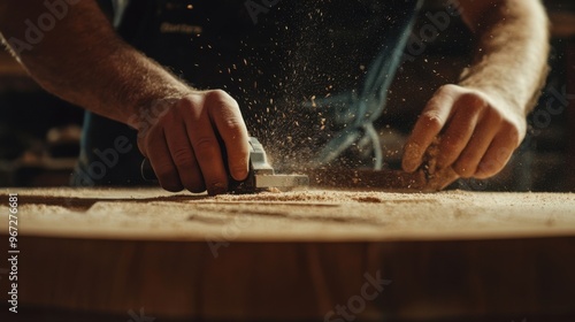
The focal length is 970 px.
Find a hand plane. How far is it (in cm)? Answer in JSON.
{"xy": [254, 175], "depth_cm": 83.4}
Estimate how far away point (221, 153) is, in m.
0.83
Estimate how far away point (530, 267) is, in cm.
55.0
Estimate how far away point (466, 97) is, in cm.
92.8
